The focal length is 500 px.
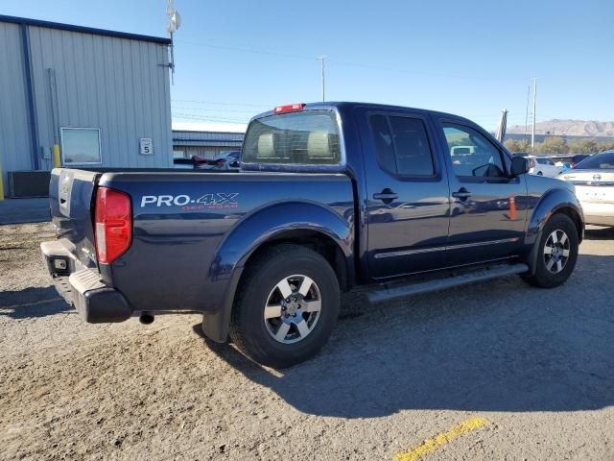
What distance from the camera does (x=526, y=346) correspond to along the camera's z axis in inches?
159

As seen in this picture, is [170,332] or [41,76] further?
[41,76]

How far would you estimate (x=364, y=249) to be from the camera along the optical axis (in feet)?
13.1

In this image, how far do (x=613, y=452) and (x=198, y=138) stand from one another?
50428mm

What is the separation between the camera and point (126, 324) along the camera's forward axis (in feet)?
14.8

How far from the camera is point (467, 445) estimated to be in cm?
271

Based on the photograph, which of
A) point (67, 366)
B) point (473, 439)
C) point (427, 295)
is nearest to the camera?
point (473, 439)

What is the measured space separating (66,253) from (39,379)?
0.92 metres

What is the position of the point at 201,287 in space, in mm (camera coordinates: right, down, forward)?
(-673, 366, 3186)

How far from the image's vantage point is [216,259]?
3205 mm

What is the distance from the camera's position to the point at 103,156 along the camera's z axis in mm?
17172

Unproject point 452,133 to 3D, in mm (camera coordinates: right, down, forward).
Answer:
(1410, -945, 4824)

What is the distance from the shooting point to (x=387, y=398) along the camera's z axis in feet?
10.5

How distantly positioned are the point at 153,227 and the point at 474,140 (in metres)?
3.44

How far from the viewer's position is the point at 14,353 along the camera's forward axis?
378 centimetres

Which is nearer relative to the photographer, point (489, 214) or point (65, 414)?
point (65, 414)

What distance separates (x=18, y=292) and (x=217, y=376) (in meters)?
3.13

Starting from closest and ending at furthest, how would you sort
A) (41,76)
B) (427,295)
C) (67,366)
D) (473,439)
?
(473,439)
(67,366)
(427,295)
(41,76)

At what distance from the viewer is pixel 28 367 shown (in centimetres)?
356

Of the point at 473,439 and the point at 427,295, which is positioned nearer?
the point at 473,439

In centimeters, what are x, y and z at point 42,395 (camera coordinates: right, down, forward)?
(-168, 105, 317)

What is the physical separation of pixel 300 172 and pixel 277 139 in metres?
0.63

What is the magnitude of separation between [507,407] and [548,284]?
2.96 metres
